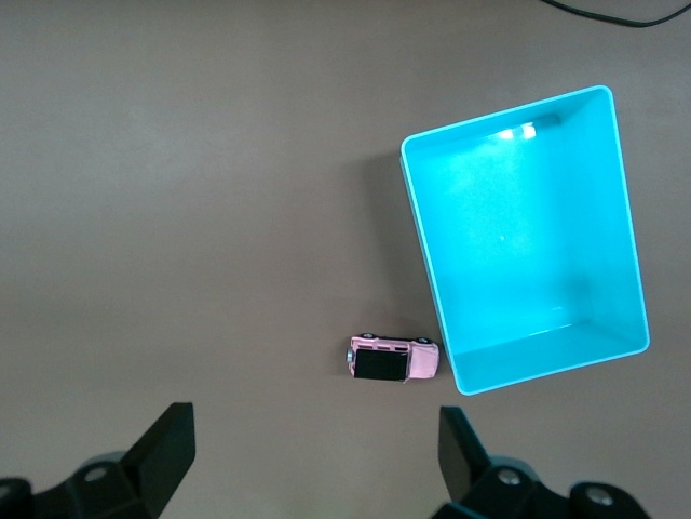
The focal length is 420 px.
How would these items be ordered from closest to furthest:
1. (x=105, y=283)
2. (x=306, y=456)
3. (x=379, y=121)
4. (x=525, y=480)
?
(x=525, y=480), (x=379, y=121), (x=105, y=283), (x=306, y=456)

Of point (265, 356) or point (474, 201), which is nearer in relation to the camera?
point (474, 201)

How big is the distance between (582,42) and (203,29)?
0.499 metres

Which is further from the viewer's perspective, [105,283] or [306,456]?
[306,456]

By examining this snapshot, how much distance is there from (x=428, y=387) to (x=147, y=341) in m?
0.421

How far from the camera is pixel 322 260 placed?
59.3 cm

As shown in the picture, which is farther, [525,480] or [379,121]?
[379,121]

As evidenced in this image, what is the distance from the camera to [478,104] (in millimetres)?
558

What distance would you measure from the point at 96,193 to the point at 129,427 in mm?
354

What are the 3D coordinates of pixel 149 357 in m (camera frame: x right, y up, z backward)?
(-0.294, -0.142, -0.615)

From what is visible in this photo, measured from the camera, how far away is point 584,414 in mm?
627

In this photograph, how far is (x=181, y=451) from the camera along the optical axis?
0.139 metres

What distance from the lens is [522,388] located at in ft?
2.039

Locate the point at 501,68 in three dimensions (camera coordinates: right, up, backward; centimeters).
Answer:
(20.4, 25.6, -55.1)

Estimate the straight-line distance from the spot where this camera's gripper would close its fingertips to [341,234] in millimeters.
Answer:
434

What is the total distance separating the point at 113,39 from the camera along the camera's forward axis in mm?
547

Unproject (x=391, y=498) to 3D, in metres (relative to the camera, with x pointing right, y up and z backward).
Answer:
(0.068, -0.373, -0.651)

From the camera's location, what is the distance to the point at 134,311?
23.79 inches

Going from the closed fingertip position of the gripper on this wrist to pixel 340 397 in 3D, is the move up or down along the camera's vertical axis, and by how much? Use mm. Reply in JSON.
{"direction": "down", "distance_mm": 144}

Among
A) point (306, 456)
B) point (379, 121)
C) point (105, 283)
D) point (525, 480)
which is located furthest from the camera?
point (306, 456)

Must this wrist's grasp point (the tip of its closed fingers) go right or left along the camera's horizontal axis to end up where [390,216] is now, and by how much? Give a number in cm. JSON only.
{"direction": "right", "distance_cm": 7.0}

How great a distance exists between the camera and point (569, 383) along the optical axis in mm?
620

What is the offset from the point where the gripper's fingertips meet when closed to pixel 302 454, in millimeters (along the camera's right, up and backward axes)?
(-59, -237, -476)

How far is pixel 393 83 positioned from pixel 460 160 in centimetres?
13.6

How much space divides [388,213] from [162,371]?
15.96 inches

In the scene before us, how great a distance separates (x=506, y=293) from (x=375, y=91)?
1.102 feet

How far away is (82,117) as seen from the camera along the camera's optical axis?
56.2 cm
